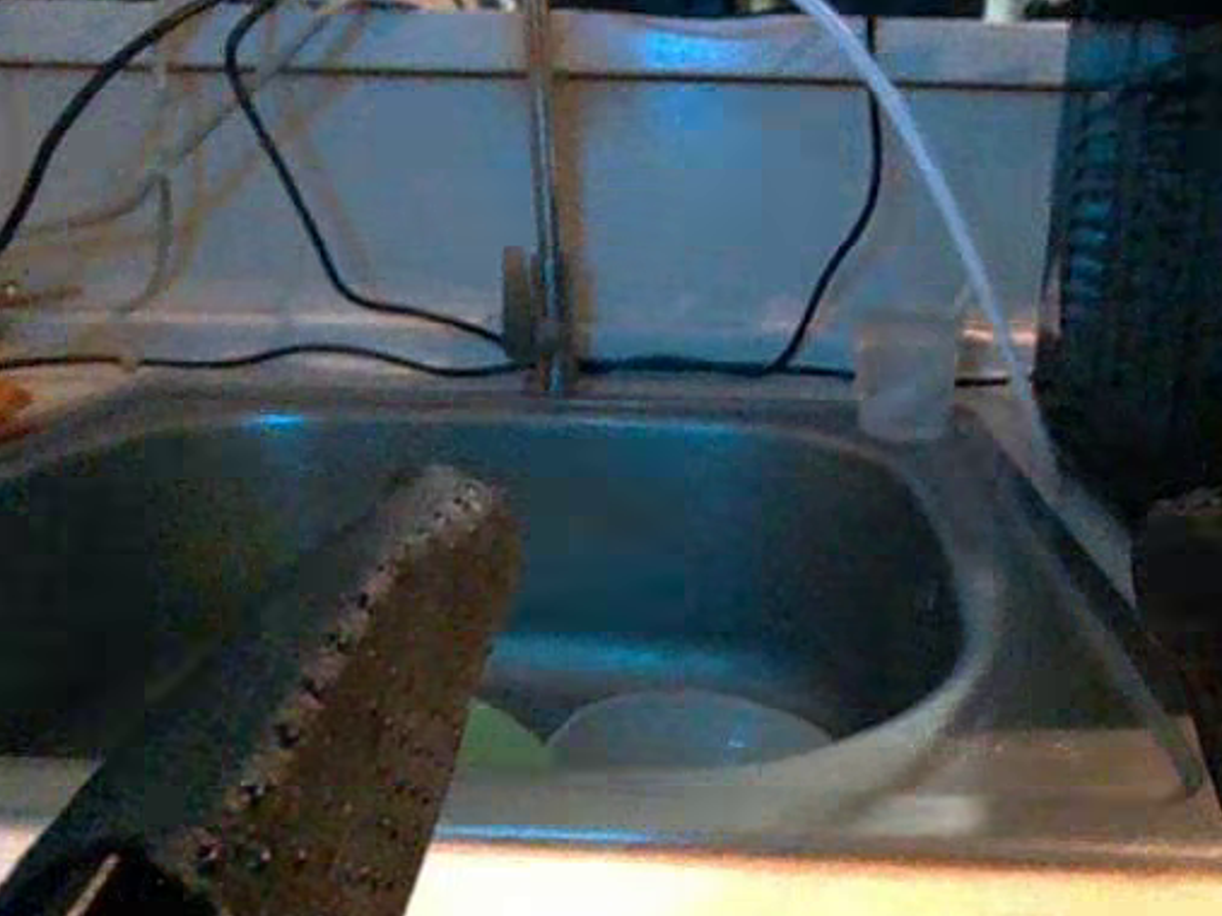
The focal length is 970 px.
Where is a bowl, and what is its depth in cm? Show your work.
Position in the image: (680, 726)
Edges: (550, 734), (807, 723)
Span in pixels = √((807 - 550)² + (734 - 723)²) = 257 px
Actual span ≈ 14.1 cm
Distance from the camera = focal length × actual span / span in pixels = 970 × 14.1 / 257 = 53.2 cm
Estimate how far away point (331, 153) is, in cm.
62.8
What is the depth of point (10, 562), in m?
0.475
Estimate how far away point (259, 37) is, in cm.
60.0
